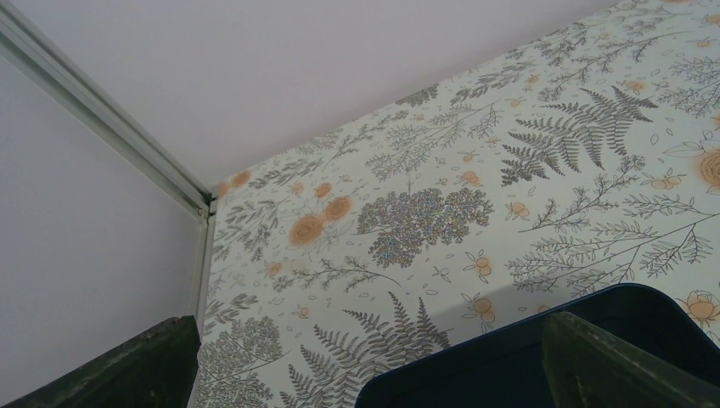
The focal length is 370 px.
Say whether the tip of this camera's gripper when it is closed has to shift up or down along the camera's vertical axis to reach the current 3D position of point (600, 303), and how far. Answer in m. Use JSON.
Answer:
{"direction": "down", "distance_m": 0.023}

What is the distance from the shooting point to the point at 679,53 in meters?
0.357

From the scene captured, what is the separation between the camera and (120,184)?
1.358ft

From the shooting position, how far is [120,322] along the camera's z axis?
34.8cm

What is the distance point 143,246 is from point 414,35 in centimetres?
39.6

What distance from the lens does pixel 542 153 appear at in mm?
343

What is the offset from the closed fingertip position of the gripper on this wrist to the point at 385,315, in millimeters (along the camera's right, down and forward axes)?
(18, 58, 206)

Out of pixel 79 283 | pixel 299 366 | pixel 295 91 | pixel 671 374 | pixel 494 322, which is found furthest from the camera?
pixel 295 91

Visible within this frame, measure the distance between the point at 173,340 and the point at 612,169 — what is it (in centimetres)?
34.3

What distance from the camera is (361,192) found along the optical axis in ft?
1.311

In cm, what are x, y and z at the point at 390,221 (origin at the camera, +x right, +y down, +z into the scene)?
(2.9, 1.8, 35.9)

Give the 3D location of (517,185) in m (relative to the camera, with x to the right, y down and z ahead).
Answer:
(0.141, -0.016, 0.332)

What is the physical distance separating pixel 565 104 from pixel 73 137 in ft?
1.664

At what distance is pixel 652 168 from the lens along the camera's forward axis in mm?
294

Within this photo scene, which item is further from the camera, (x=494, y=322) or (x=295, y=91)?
(x=295, y=91)

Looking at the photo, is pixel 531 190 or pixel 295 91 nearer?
pixel 531 190

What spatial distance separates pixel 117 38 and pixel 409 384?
0.433m

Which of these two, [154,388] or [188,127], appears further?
[188,127]

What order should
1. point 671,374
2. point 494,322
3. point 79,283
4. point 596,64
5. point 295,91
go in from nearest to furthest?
point 671,374
point 494,322
point 79,283
point 596,64
point 295,91

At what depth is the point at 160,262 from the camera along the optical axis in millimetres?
424

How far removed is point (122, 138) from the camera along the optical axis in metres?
0.431

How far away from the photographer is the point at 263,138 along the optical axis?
0.496 metres

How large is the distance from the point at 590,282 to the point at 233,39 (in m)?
0.413

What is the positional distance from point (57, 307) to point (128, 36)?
274 millimetres

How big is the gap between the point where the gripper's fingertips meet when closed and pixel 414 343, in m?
0.201

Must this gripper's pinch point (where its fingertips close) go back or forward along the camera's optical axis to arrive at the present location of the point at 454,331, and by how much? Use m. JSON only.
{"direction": "forward", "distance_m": 0.178}

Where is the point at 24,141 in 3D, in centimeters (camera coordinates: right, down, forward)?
(-30.2, -5.5, 32.6)
